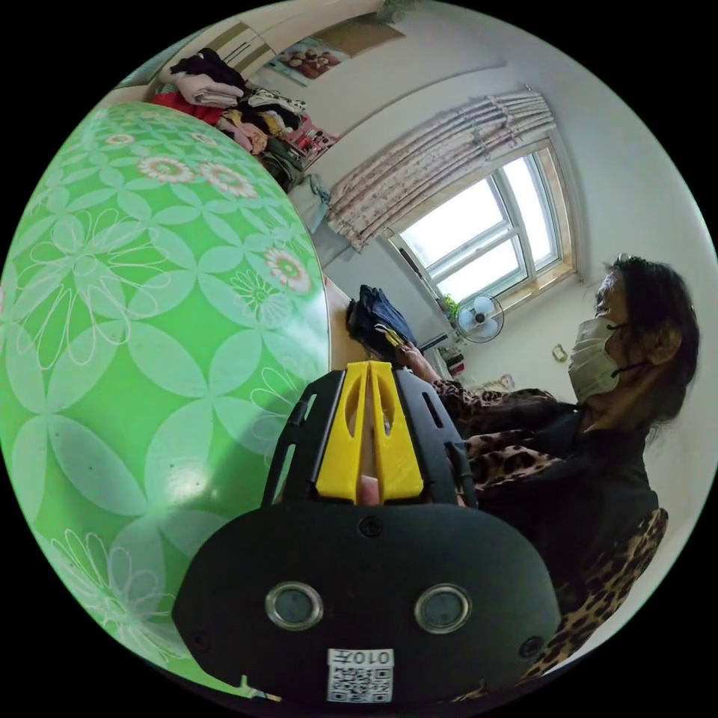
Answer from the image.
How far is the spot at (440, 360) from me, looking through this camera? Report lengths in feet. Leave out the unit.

10.8

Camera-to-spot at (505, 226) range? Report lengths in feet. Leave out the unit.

7.6

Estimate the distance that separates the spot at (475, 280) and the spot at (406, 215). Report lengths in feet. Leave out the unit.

5.7

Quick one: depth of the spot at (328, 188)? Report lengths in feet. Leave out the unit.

5.3

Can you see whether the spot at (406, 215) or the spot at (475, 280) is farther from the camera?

spot at (475, 280)

